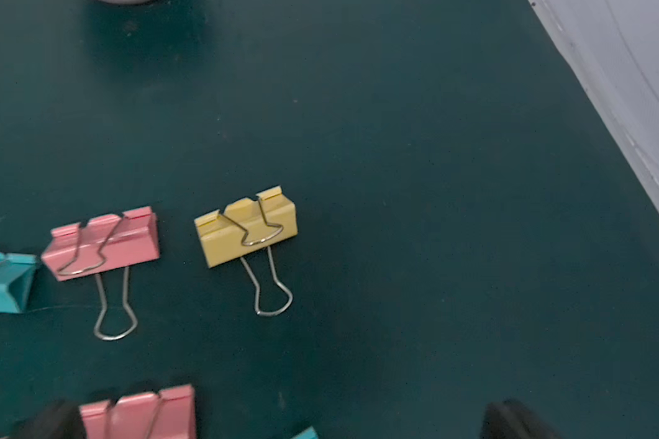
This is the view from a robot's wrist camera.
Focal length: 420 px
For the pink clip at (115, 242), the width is 3 centimeters.
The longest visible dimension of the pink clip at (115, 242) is 6 centimeters.
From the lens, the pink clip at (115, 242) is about 21 centimeters away.
